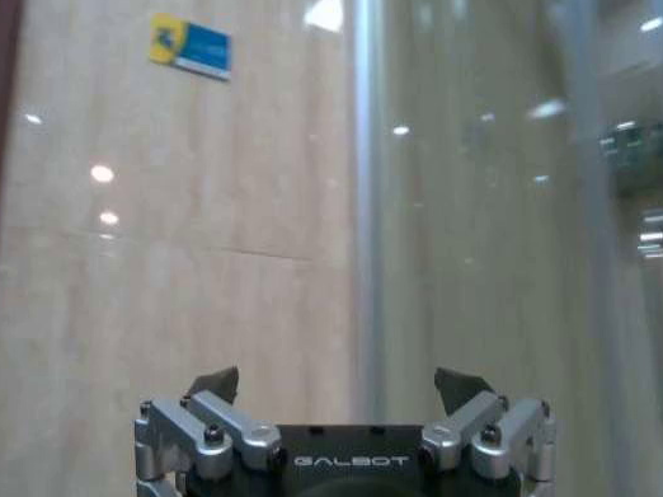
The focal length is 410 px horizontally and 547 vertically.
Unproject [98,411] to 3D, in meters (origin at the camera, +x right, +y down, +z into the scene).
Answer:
(-0.334, 0.174, 0.575)

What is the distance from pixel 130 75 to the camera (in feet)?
2.199

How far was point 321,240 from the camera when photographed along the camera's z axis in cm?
76.9

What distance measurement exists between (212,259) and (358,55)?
1.455 feet

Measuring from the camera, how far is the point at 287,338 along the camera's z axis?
0.711 metres

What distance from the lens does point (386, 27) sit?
2.811ft

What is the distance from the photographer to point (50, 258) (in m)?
0.581

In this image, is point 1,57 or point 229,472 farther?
point 1,57

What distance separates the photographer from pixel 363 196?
2.642 ft

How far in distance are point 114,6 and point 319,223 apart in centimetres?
44.6

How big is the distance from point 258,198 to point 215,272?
12.7 centimetres

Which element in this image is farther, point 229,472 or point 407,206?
point 407,206

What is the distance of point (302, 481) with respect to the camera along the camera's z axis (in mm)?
123

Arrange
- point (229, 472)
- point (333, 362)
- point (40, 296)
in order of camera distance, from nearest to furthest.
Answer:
point (229, 472) → point (40, 296) → point (333, 362)

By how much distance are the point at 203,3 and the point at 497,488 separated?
789mm

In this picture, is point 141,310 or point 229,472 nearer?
point 229,472

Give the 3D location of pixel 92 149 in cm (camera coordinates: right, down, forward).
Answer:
(-37.5, -11.6, 62.7)

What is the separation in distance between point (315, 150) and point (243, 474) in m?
0.695

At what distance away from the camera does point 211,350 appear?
0.654 meters

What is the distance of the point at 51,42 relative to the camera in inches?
24.69

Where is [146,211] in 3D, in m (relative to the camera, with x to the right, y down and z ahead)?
(-0.297, -0.044, 0.648)

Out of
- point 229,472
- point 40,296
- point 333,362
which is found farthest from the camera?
point 333,362

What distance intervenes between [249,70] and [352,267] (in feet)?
1.104
